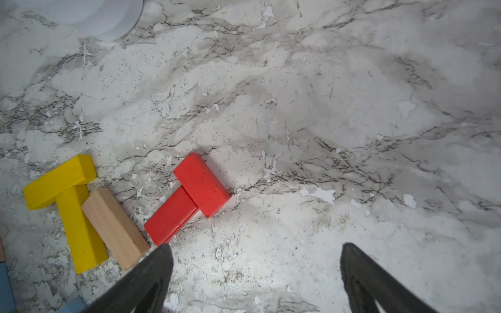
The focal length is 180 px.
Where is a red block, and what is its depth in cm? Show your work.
Position in the image: (199, 180)
Edge pixels: (182, 160), (219, 208)
Size in the image = sqrt((219 - 182)**2 + (208 - 160)**2) = 61 px
Real size ~ 6.0 cm
Distance = focal length * real size / size in the image = 180 * 6.0 / 61 = 17.7 cm
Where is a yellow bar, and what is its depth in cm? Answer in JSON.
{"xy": [86, 244], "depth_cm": 20.2}
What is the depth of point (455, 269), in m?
0.152
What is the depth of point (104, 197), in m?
0.204
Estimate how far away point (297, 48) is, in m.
0.185
